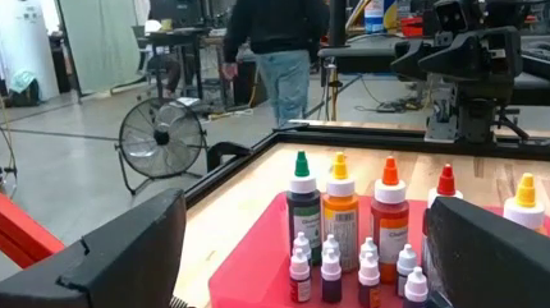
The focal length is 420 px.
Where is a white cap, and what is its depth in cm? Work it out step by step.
Pixel: (417, 281)
Endpoints: (416, 267), (416, 300)
Size in the image = 300 − 267 = 33 px
Real size ≈ 2.7 cm
Distance = focal length × real size / size in the image = 420 × 2.7 / 33 = 34.4 cm
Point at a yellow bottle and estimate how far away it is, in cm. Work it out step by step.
Pixel: (340, 202)
Endpoints: (340, 152), (340, 266)
Size in the image = 266 − 152 = 114 px
Real size ≈ 11.8 cm
Distance = focal length × real size / size in the image = 420 × 11.8 / 114 = 43.5 cm
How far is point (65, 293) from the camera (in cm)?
5.5
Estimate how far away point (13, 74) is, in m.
4.550
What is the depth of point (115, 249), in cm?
6.9
